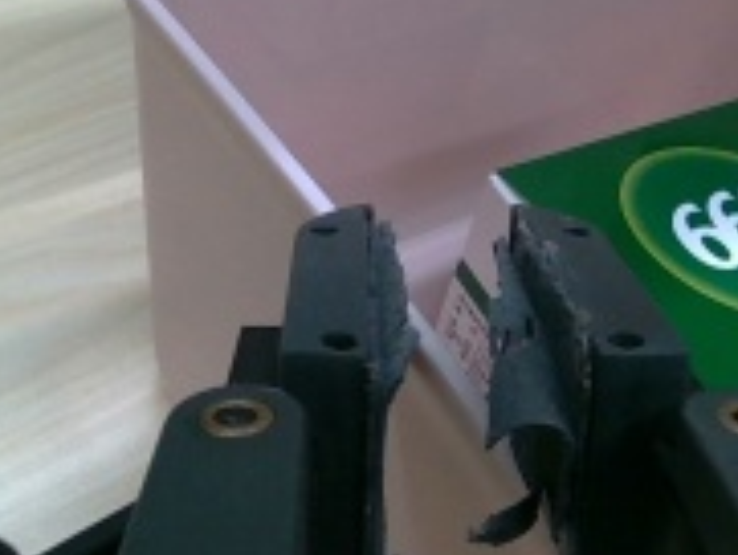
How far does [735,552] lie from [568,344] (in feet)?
0.084

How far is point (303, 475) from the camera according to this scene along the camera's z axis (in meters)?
0.065

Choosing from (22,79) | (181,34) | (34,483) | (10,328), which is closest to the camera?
(181,34)

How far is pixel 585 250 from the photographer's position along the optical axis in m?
0.094

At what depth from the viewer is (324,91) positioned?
214 millimetres

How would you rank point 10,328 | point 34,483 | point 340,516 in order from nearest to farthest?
point 340,516, point 34,483, point 10,328

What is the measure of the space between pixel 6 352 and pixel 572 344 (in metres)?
0.197

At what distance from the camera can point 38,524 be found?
0.211m

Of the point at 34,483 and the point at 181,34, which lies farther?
the point at 34,483

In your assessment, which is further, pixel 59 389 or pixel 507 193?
pixel 59 389

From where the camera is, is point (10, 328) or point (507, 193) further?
point (10, 328)

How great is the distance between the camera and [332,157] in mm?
231

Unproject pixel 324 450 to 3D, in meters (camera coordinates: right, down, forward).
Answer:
(-0.004, 0.015, 0.077)

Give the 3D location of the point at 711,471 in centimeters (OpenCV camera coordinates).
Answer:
(2.5, 1.4, 6.6)

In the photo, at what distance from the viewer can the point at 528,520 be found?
85 millimetres

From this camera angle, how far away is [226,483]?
6.3 cm

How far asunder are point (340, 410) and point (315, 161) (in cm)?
15.8

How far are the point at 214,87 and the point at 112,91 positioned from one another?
21.8 centimetres

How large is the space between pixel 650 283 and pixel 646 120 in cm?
13.1

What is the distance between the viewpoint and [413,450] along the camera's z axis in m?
0.102

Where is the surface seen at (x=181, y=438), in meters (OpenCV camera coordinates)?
(-0.014, 0.012, 0.068)

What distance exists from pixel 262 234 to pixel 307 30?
0.088 metres

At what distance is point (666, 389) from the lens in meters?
0.076
